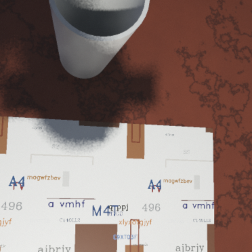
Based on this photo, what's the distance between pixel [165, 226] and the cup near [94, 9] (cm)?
20.7 centimeters.

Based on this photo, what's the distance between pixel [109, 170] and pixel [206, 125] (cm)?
11.1 centimeters.

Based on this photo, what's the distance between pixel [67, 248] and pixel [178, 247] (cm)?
10.6 centimeters.

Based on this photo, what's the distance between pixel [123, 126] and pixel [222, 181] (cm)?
11.4 centimeters.

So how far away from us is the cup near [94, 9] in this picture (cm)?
26.2 centimeters.

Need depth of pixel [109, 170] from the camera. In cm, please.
28.4 centimeters.

